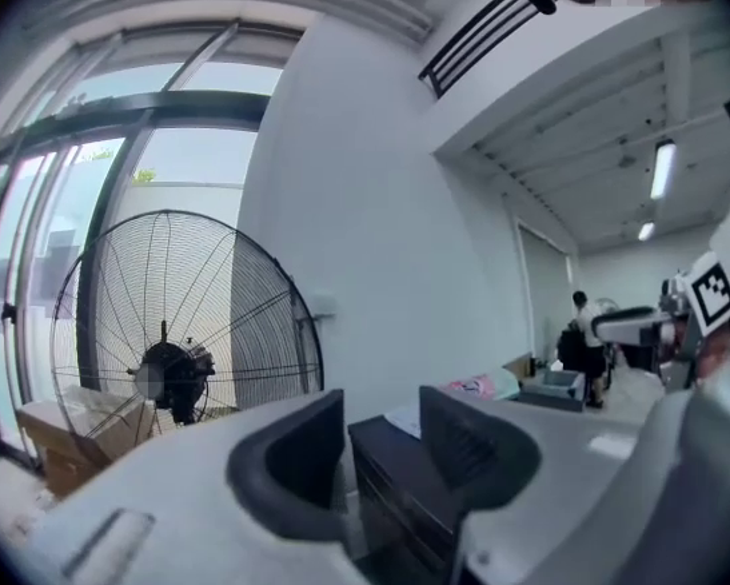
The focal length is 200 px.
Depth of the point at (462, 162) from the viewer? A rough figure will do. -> Estimated at 1.55 m.
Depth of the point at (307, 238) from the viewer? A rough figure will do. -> Estimated at 0.85 m.
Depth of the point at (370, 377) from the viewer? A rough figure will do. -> Estimated at 0.90 m.
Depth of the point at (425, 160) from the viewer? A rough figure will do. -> Estimated at 1.32 m.
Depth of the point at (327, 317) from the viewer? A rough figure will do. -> Estimated at 0.85 m.
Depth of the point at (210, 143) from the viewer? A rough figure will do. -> Estimated at 0.99 m.
